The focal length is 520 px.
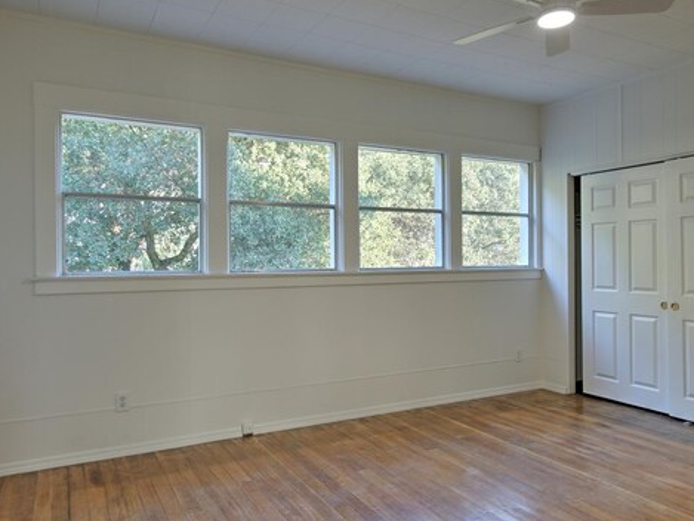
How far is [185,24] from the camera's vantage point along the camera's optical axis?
3.44 meters

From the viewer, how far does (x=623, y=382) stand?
187 inches

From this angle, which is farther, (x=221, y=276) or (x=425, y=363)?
(x=425, y=363)

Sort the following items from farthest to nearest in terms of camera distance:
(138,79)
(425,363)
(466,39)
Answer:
1. (425,363)
2. (138,79)
3. (466,39)

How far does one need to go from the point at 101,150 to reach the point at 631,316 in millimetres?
4536

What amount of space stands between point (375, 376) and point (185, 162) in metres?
2.34

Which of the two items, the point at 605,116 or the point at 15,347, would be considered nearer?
the point at 15,347

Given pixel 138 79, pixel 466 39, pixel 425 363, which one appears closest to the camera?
pixel 466 39

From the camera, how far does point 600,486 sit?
3.03m

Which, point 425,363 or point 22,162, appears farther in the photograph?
point 425,363

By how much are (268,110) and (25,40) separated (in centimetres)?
164

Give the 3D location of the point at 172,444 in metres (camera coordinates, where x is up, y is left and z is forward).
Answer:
(-1.30, 1.23, 3.65)

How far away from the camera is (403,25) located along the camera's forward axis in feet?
11.5

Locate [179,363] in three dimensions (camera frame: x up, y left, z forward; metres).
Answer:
(-0.74, 1.20, 3.70)

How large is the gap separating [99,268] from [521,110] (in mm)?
4221

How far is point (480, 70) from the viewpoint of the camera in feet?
14.3

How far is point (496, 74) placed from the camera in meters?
4.48

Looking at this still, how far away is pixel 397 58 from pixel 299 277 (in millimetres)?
1878

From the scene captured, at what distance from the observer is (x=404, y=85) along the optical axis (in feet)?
15.3

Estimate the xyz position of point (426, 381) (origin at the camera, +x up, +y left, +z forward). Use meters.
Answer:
(-1.10, -0.73, 4.76)

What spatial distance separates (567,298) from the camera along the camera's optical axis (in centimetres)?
519

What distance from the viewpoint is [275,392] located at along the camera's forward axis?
4048 mm

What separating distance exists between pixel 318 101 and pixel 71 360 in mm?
2660
